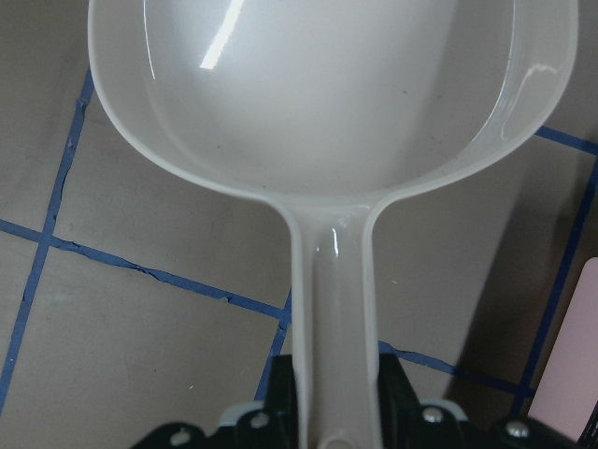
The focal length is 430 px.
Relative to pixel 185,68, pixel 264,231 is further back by 17.4 cm.
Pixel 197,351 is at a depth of 41.2 cm.
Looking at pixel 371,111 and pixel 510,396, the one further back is pixel 510,396.
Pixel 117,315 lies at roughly 41.0 cm from the camera.
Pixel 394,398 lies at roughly 12.6 cm from the camera.
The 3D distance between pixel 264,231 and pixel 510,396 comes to 28.4 cm.
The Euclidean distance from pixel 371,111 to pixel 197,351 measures 28.8 cm.
